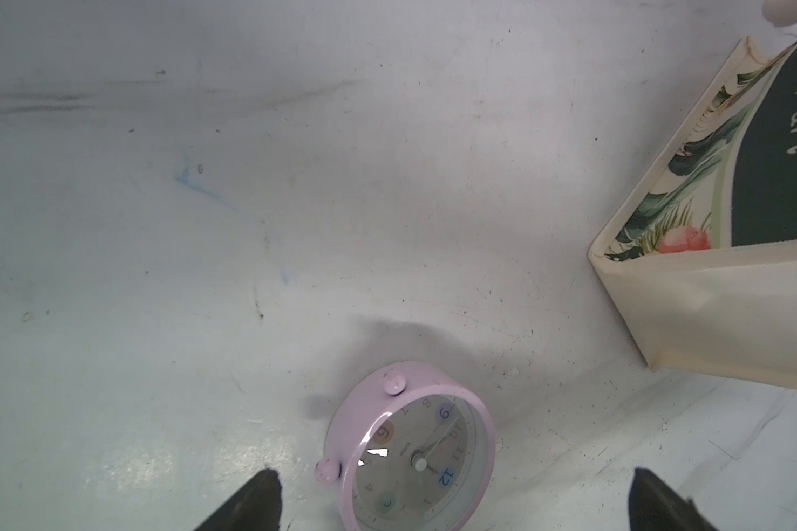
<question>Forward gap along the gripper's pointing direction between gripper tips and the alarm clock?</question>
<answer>6.4 centimeters.</answer>
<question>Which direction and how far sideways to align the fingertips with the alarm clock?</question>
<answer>Left by 1.9 centimeters.</answer>
